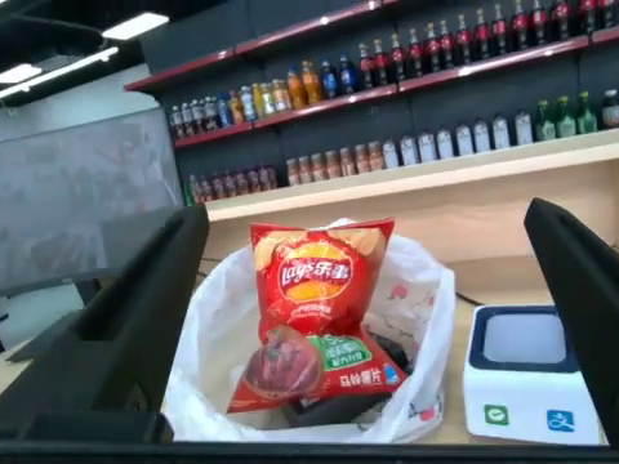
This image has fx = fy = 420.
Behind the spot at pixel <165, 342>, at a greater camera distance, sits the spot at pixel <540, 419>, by 203 millimeters.
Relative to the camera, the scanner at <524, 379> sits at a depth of 302 millimeters.
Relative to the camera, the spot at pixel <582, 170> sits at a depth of 579 millimeters.
